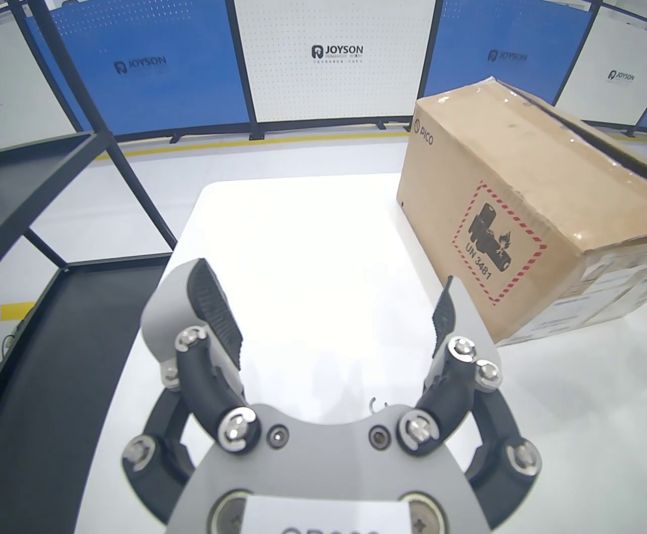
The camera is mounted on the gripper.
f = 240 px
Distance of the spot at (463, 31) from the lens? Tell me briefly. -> About 70.8 inches from the camera.
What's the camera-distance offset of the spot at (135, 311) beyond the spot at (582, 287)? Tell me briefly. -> Estimated 15.5 inches.
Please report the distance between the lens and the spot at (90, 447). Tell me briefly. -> Somewhere near 15.1 inches.
